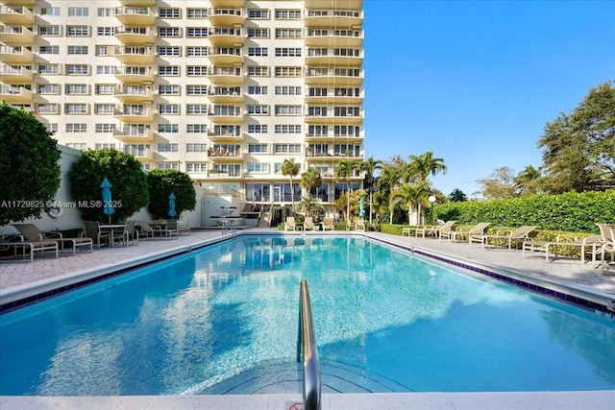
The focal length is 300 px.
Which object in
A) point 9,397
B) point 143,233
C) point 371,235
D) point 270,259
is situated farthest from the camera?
point 371,235

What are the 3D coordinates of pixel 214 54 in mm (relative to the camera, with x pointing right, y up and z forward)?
(-10788, 17552, 35188)

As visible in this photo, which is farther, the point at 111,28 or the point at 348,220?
the point at 111,28

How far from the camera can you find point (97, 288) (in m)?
6.77

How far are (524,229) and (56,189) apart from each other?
16.3m

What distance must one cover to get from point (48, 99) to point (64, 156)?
103 ft

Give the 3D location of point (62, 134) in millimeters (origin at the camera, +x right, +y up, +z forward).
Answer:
(-27997, 8031, 34625)

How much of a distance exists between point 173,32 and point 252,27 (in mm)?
9213

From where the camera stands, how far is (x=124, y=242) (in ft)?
42.4

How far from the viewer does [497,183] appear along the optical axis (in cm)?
4328

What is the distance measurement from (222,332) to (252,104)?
1368 inches

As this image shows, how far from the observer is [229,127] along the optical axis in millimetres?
36094

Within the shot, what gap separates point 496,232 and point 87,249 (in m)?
16.9

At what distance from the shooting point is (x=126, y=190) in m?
13.7

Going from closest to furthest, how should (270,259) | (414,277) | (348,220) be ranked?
(414,277) → (270,259) → (348,220)

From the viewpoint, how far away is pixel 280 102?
35906mm

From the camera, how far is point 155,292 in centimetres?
677

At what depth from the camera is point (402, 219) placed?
27.8 metres

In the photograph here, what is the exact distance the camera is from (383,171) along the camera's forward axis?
3042cm

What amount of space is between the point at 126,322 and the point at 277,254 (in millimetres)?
7860

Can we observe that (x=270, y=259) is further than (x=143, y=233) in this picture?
No

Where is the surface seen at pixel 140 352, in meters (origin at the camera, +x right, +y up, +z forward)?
(-2.12, -1.88, 3.84)

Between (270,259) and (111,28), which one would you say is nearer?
(270,259)
